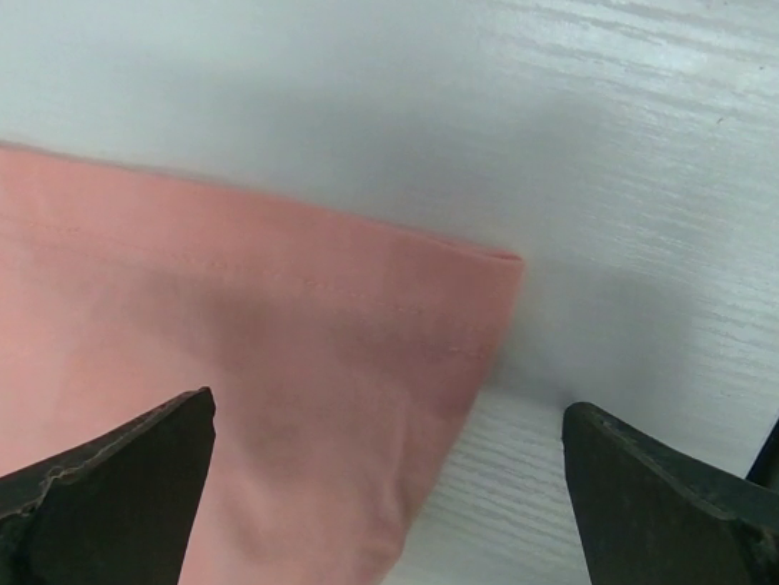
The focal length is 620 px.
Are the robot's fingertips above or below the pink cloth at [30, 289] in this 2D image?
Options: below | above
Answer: below
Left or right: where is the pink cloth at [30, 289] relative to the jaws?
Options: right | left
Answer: left
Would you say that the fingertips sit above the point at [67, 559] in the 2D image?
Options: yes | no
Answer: yes
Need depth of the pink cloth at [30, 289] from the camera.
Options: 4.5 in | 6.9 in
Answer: 6.9 in
